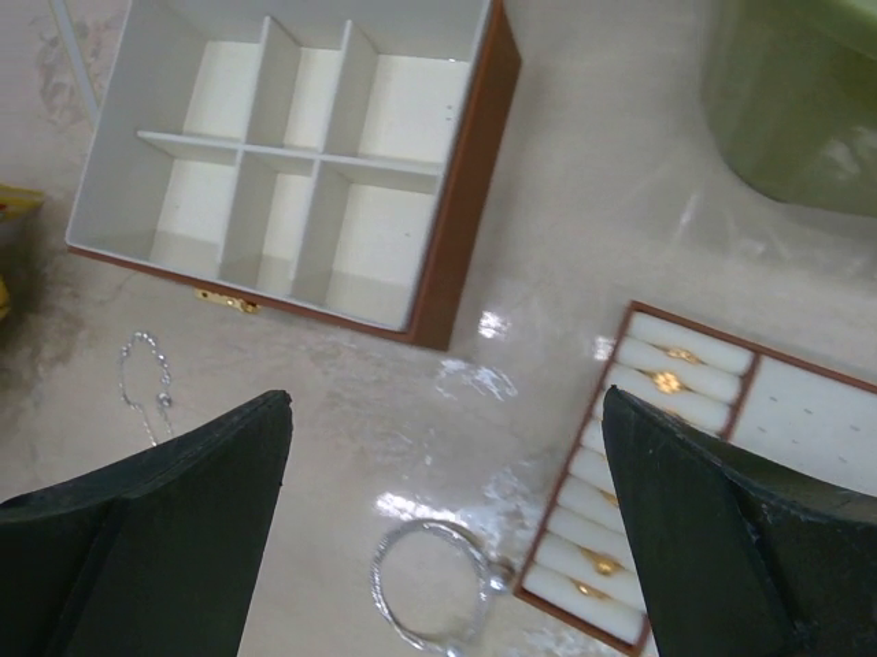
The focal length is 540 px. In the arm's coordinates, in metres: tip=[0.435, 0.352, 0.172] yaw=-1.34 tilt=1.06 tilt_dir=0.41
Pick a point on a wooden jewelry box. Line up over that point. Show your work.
Wooden jewelry box: at (293, 156)
Where the gripper would land: (530, 410)
Offset right in the picture ≈ -0.125 m
Offset up in the picture ≈ 0.142 m
Picture right, in the arm's axes = (cos(yaw), sin(yaw)) = (cos(-1.34), sin(-1.34)) = (0.229, -0.973)
Picture up, in the arm's axes = (-sin(yaw), cos(yaw)) = (0.973, 0.229)
Move = offset right × picture right + offset up × picture up = -0.125 × (0.229, -0.973) + 0.142 × (0.973, 0.229) = (0.110, 0.154) m
New position = tip + move = (0.435, 0.352) + (0.110, 0.154) = (0.545, 0.506) m
Length of the move = √(0.110² + 0.154²) = 0.189 m
Lined up before the move (within 0.02 m)? 0.189 ≥ 0.02, so no
